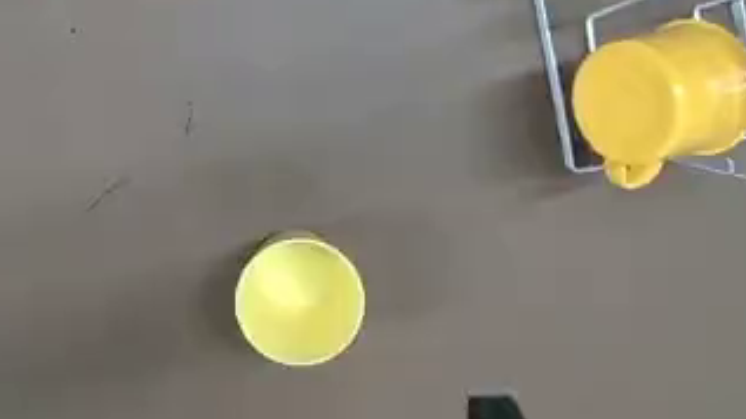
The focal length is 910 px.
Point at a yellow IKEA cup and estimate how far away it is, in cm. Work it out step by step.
Position in the image: (669, 92)
Endpoints: (642, 37), (692, 154)
Size in the image = sqrt((692 - 642)^2 + (154 - 37)^2) = 127 px
Actual size ≈ 6.5 cm
Distance = focal length * actual size / size in the image = 910 * 6.5 / 127 = 46.6 cm
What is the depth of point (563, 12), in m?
0.610
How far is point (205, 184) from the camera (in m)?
0.618
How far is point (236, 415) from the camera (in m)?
0.623
